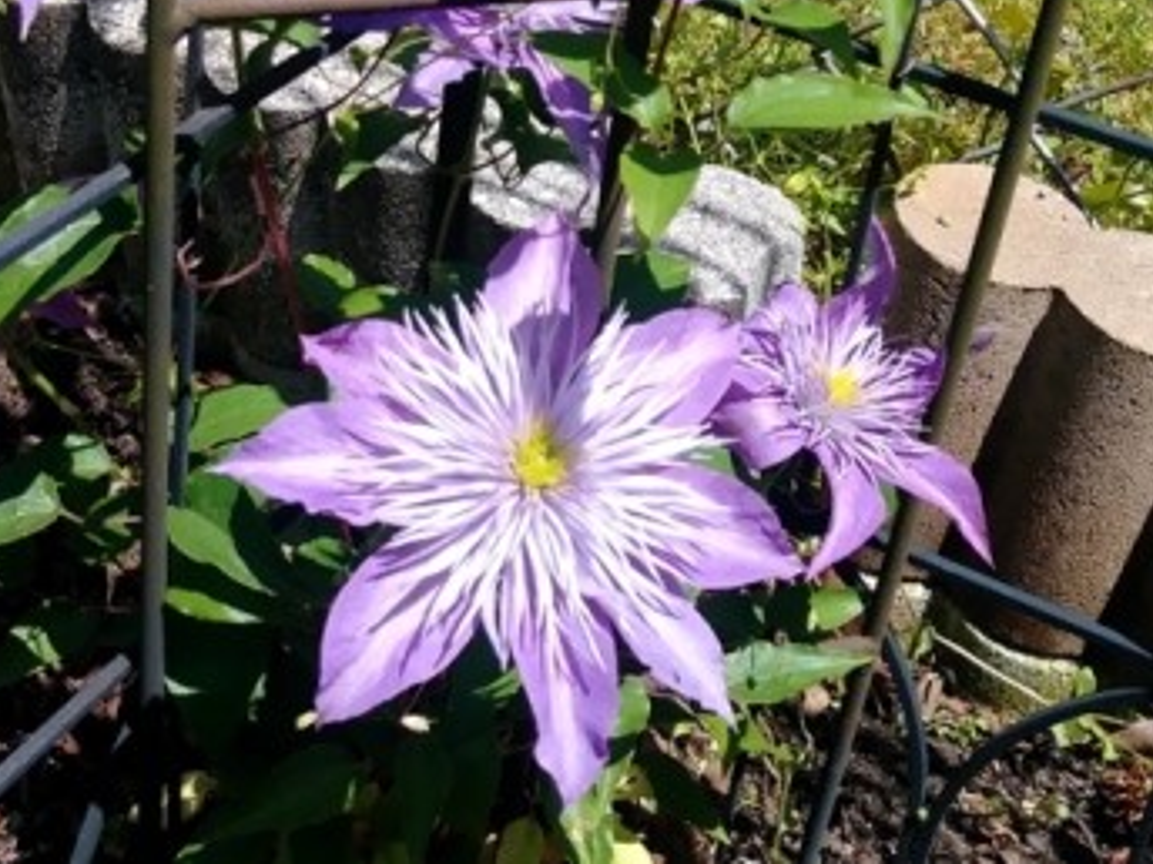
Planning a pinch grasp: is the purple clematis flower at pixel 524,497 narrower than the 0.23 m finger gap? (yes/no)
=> yes
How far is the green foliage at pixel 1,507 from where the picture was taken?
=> roughly 91.0 cm
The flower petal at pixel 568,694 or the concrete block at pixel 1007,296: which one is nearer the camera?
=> the flower petal
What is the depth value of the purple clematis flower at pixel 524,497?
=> roughly 79.2 cm
